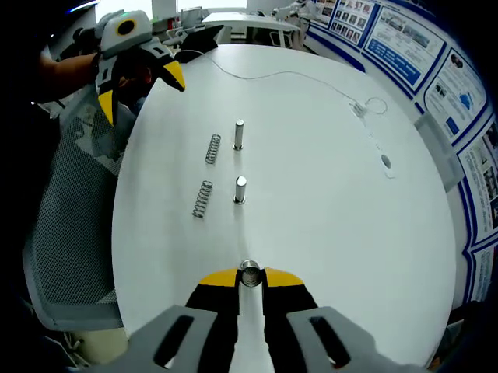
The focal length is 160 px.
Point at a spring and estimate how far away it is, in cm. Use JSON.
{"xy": [206, 186], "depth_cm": 23.4}
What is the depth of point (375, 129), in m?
0.364
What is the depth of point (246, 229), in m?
0.218
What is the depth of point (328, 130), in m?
0.317
